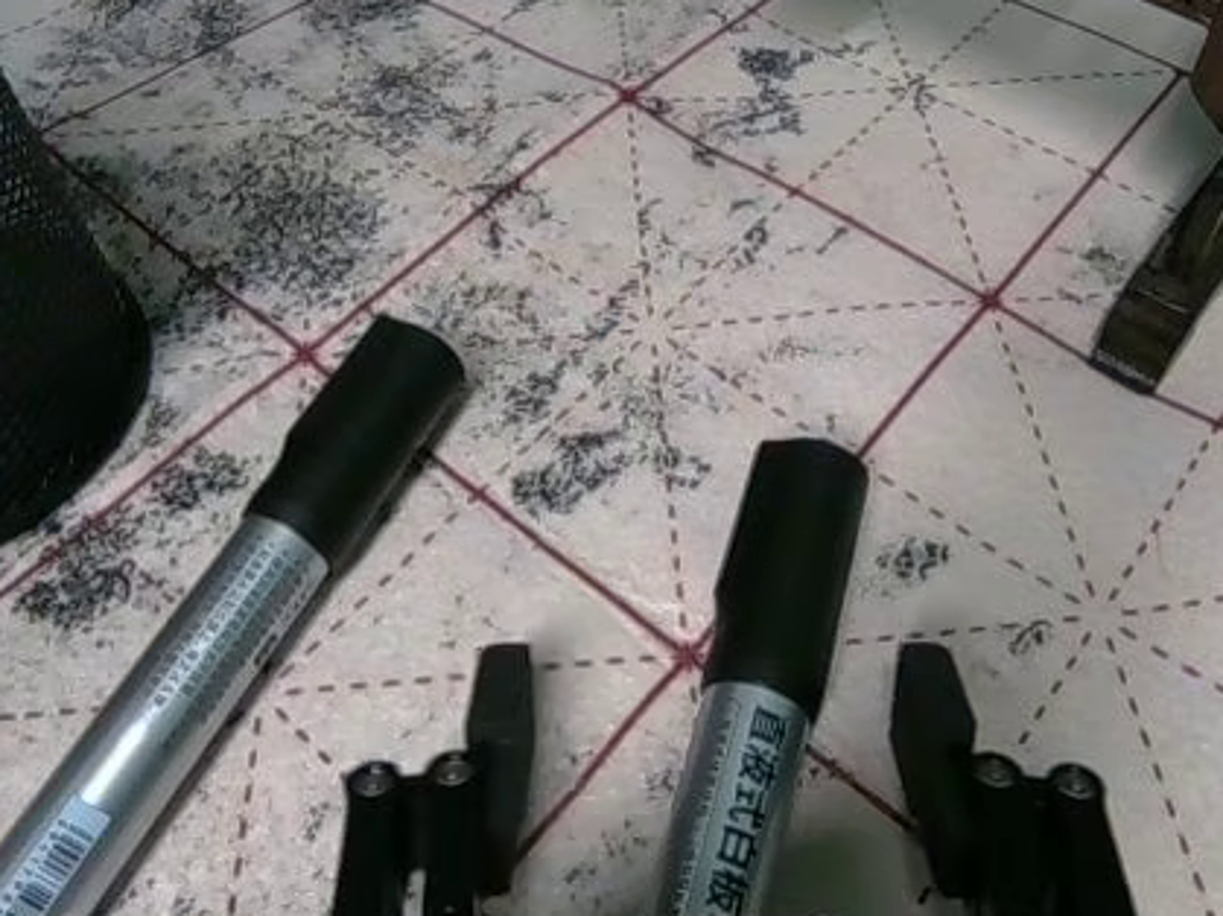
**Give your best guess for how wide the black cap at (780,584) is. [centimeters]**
Close to 2.0 centimeters.

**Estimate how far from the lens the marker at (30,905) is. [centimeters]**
It's roughly 15.2 centimeters from the lens.

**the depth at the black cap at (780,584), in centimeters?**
It's about 17.9 centimeters away.

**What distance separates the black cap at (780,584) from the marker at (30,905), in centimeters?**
It's about 11.3 centimeters.

